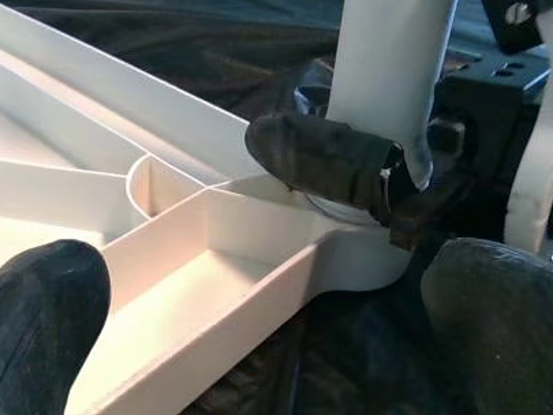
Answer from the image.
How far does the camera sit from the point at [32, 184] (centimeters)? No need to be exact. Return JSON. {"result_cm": 22}
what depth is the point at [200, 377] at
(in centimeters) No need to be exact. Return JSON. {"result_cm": 17}
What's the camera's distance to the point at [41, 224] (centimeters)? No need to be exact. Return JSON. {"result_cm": 22}
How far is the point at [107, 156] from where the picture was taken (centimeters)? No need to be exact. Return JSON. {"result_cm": 25}
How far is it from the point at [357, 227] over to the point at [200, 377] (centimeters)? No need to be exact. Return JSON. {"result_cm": 8}
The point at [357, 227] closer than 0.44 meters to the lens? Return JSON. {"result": true}
